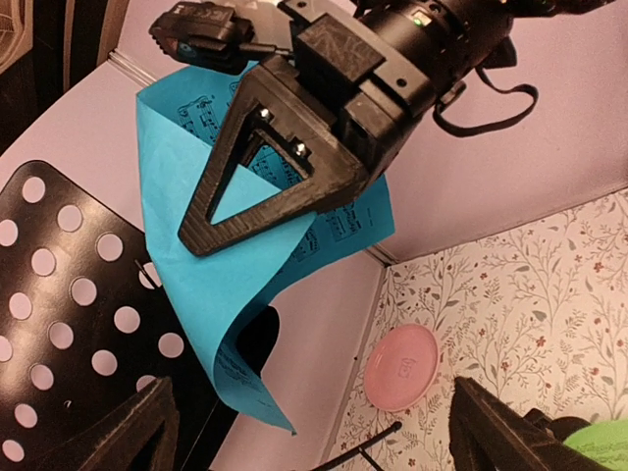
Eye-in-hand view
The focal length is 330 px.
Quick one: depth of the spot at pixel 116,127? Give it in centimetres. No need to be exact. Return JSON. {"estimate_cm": 62}
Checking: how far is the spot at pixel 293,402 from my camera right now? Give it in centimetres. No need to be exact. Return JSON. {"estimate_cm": 69}
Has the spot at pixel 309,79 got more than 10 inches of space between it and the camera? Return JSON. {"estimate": false}
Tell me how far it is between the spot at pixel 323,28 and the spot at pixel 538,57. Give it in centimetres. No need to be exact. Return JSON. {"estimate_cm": 50}
